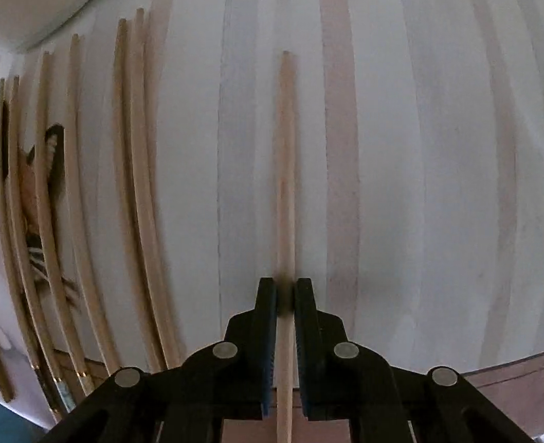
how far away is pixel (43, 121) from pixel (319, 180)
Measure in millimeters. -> 152 millimeters
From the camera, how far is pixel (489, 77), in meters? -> 0.112 meters
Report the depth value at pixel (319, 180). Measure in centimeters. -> 12.3 centimeters
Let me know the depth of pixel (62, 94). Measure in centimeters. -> 13.5 centimeters
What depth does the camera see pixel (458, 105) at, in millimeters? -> 115 millimeters
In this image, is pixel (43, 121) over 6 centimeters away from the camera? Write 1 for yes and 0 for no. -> 1
